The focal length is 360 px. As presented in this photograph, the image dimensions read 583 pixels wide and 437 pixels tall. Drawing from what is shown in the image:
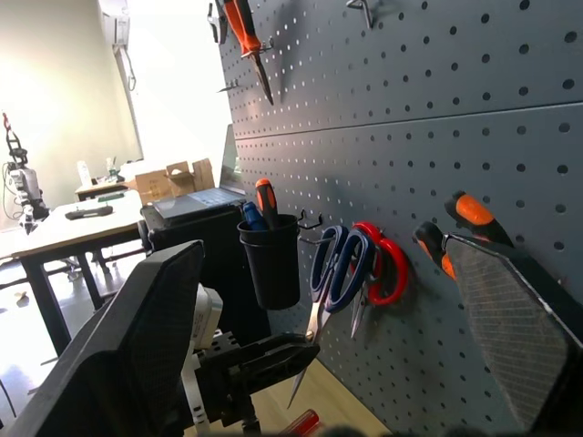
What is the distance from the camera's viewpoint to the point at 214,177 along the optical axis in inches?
56.30

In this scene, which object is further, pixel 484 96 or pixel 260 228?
pixel 260 228

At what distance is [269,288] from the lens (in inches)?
19.01

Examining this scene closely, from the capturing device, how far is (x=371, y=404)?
0.507m

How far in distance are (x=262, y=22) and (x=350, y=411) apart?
1.906 ft

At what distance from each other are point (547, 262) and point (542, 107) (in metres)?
0.100

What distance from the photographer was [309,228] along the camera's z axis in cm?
49.6

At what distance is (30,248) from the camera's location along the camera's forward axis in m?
1.122

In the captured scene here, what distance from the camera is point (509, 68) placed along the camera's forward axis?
22.7cm

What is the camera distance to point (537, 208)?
0.232 m

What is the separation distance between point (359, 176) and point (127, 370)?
0.354 metres

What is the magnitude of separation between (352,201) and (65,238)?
3.608ft

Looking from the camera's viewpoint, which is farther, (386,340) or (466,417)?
(386,340)

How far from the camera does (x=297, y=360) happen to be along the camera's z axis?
0.337m

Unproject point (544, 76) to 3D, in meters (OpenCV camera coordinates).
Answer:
(0.153, -0.085, 0.211)

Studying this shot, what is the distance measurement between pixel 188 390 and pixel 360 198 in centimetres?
25.4

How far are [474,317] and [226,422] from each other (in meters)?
0.281

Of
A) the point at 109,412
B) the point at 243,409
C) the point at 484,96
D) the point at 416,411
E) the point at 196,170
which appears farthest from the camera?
the point at 196,170

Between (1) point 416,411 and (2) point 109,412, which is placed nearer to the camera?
(2) point 109,412

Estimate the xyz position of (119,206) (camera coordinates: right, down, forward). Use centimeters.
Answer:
(-74.7, -6.1, 159.8)

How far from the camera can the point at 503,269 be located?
3.06 inches

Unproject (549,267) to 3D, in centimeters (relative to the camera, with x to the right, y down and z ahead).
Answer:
(17.4, 3.1, 23.5)

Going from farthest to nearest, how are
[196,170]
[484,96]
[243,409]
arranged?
1. [196,170]
2. [243,409]
3. [484,96]
